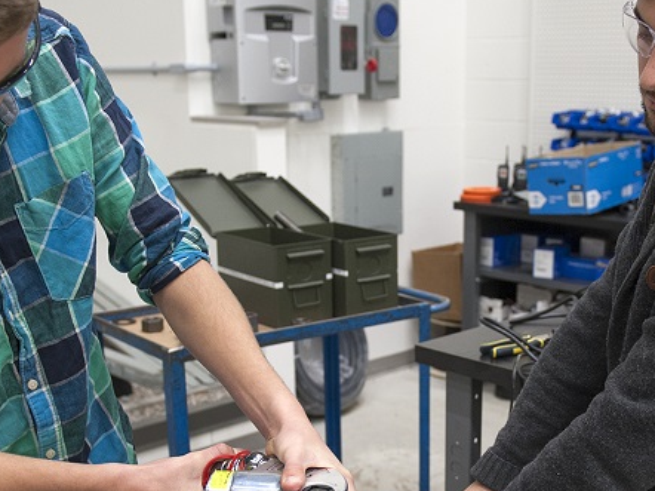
- In terms of distance to the camera, which is greater: the surface at 131,9 or the green storage case at 346,242?
= surface at 131,9
- The surface at 68,143 and the surface at 489,111: which one is nearer to the camera?
= surface at 68,143
- Can you measure the surface at 68,143 to the green storage case at 346,242 in meters?
= 1.28
- Does the surface at 52,303 sit beyond the 3 m mark from the camera? Return a boolean.
= false
- Q: distance between the surface at 52,303 and the surface at 131,9 in meters?
= 2.63
